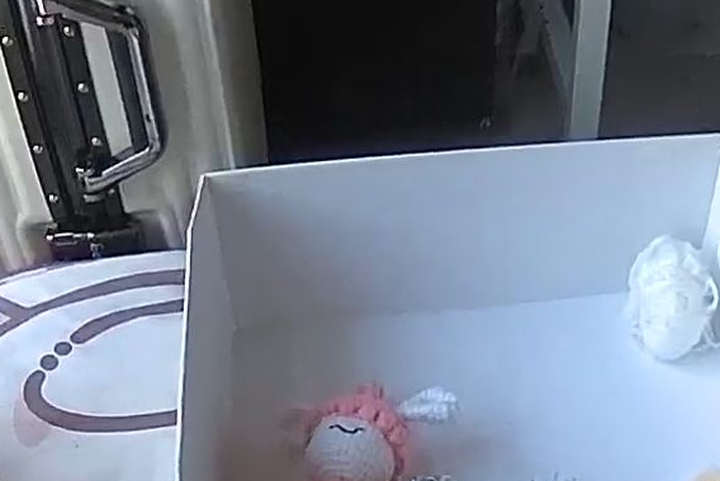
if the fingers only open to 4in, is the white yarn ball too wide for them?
no
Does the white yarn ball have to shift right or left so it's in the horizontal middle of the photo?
left
